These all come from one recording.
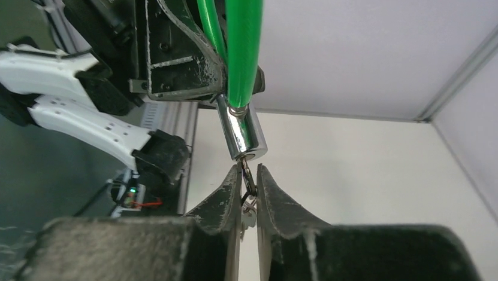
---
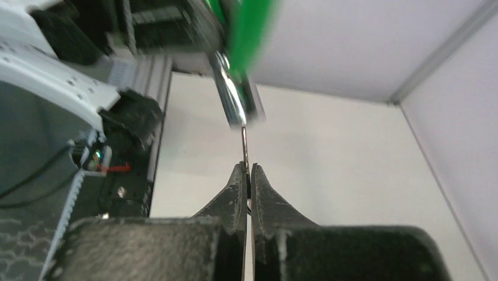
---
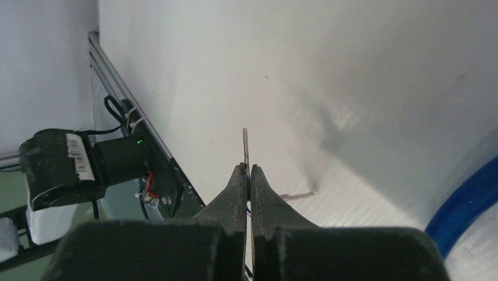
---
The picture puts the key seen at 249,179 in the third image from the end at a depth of thirteen centimetres.
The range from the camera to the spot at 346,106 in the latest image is fourteen centimetres.
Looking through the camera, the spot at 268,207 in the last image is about nine centimetres away.
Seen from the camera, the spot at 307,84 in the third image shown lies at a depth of sixteen centimetres.
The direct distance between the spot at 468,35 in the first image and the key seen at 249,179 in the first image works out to seventy-eight centimetres.
